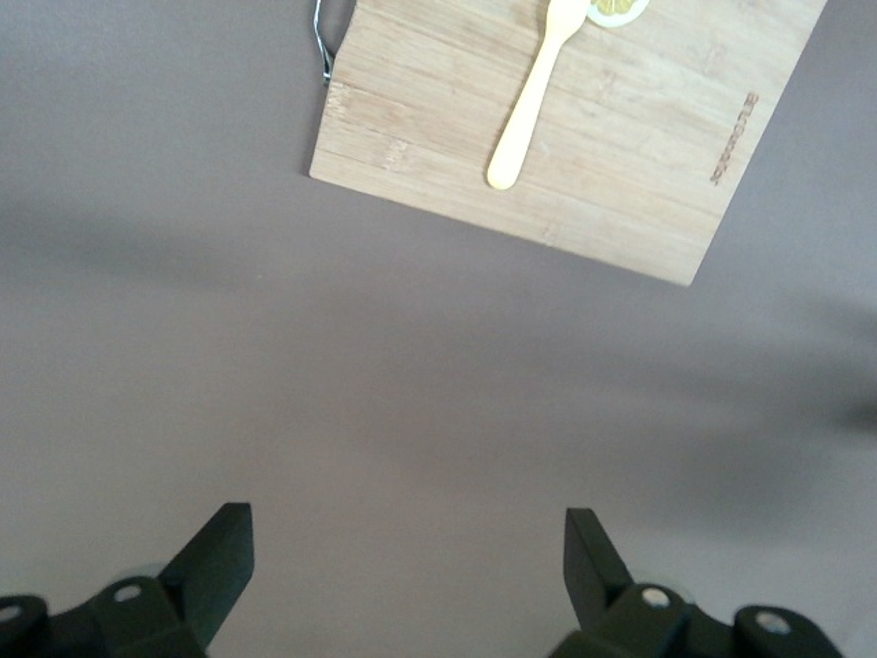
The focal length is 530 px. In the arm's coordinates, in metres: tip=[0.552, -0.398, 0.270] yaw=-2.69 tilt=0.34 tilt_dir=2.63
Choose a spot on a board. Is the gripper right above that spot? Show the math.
Board: pixel (617, 152)
Where the gripper would land: (357, 290)
Gap right in the picture ≈ 0.200 m
Gap up in the picture ≈ 0.099 m
Picture right, in the arm's axes = (cos(yaw), sin(yaw)) = (cos(-2.69), sin(-2.69)) = (-0.900, -0.436)
Picture up, in the arm's axes = (-sin(yaw), cos(yaw)) = (0.436, -0.900)
Move = gap right * picture right + gap up * picture up = 0.200 * (-0.900, -0.436) + 0.099 * (0.436, -0.900) = (-0.137, -0.176) m
New position = tip + move = (0.552, -0.398) + (-0.137, -0.176) = (0.415, -0.574) m
Distance to move = sqrt((-0.137)^2 + (-0.176)^2) = 0.223 m
Lined up (within 0.02 m)? 0.223 >= 0.02, so no
